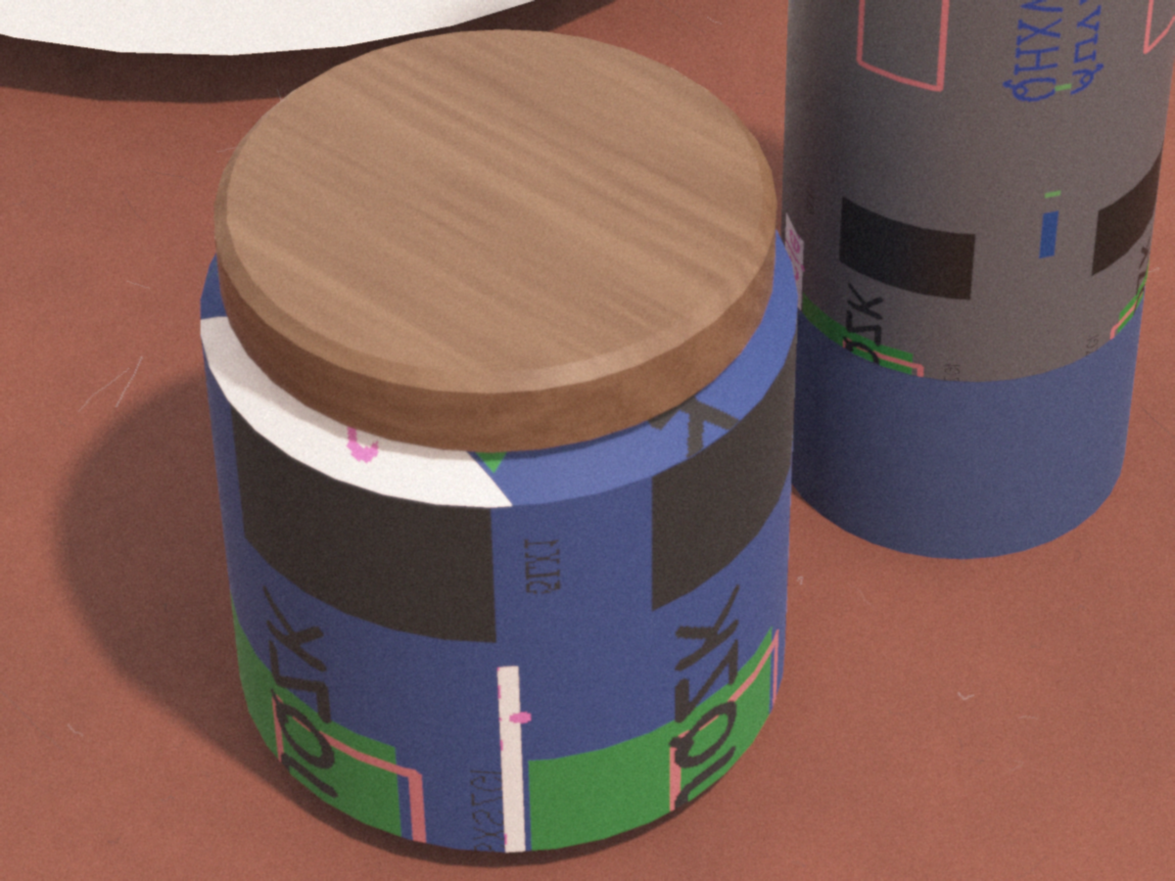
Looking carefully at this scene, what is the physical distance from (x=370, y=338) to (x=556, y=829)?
9.3 cm

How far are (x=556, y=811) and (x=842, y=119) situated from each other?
11.3cm

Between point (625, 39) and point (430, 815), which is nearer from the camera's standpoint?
point (430, 815)

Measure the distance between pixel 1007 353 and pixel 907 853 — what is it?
0.263ft

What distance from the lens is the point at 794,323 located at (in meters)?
0.526

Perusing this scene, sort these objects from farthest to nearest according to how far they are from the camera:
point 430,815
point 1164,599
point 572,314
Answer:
point 1164,599
point 430,815
point 572,314

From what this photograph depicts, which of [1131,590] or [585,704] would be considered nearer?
[585,704]

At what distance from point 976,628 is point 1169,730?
3.7 cm

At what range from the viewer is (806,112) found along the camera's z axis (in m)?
0.560

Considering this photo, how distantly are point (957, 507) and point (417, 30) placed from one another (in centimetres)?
15.4

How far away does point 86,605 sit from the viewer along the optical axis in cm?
59.7

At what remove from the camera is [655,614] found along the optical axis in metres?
0.523

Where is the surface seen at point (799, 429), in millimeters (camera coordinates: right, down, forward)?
(35, -2, 605)

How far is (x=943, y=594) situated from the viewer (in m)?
0.596

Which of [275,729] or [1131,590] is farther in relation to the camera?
[1131,590]

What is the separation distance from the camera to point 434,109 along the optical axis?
0.531m

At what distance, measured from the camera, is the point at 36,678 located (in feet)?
1.920

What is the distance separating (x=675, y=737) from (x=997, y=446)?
0.261 feet

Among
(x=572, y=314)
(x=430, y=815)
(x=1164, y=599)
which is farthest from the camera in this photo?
(x=1164, y=599)

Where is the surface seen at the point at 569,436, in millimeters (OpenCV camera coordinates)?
(-2, -1, 497)

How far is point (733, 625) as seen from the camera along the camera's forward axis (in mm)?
540

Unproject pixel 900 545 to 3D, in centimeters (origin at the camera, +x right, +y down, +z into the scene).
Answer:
(5.2, 1.7, 60.2)

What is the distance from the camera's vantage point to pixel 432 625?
20.36 inches
